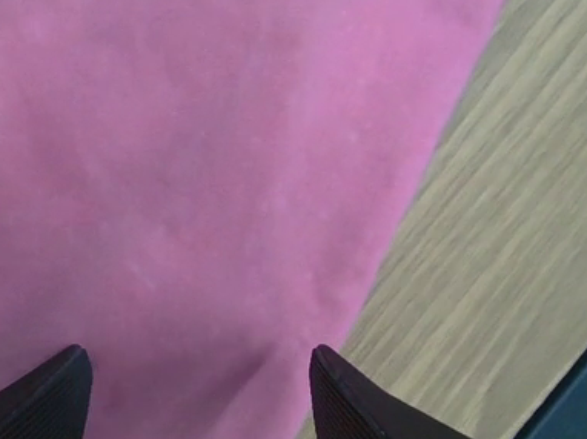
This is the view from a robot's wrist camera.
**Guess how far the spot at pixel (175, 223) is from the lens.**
Looks like 14.9 cm.

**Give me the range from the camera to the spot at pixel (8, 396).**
Roughly 9.9 cm from the viewpoint.

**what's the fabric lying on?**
It's lying on a light wood-grain surface.

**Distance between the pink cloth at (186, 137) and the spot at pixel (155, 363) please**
Just about 5.9 cm.

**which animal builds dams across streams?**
the beaver

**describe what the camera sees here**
A pink cloth is spread over a light wood-look surface, with two dark gripper fingertips at the bottom edge and a dark blue patch in the lower right corner.

